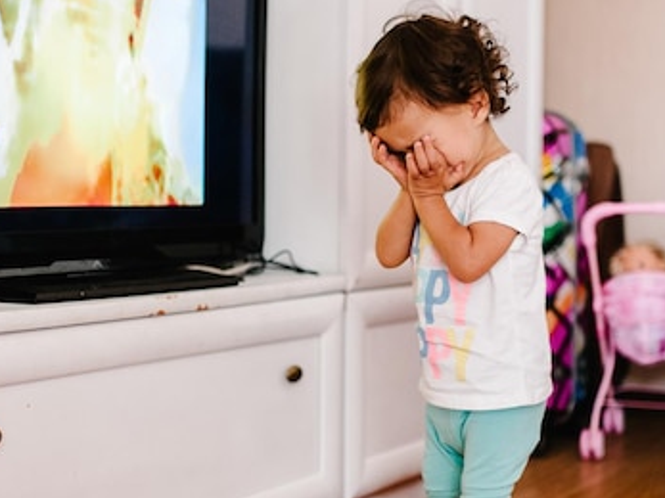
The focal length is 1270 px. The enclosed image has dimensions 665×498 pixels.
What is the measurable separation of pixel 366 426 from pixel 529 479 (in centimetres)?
61

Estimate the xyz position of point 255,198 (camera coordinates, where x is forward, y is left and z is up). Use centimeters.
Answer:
(241, 15, 10)

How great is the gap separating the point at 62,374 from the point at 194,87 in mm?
675

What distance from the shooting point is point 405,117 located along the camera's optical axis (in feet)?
5.91

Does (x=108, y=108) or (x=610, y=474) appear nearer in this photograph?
(x=108, y=108)

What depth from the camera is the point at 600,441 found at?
317 cm

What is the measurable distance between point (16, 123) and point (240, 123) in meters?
0.56

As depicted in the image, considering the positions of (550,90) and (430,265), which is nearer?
(430,265)

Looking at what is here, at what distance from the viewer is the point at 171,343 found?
1971mm

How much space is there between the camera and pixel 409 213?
1934 millimetres

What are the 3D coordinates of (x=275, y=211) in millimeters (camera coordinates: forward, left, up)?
(2526, 115, 74)

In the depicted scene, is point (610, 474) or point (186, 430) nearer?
point (186, 430)

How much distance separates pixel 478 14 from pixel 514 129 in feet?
0.97

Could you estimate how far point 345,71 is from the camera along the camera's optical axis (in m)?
2.42

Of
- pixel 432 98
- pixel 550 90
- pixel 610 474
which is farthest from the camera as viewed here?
pixel 550 90

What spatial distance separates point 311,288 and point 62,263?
18.7 inches

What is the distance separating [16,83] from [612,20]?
2427 mm

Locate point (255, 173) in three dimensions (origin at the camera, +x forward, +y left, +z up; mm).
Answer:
(2406, 146, 144)

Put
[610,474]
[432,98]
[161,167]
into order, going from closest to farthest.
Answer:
1. [432,98]
2. [161,167]
3. [610,474]

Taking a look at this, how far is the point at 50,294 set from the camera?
5.88 ft

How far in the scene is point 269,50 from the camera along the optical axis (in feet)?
8.25

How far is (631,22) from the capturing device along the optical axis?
3842 millimetres

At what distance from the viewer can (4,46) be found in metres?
1.86
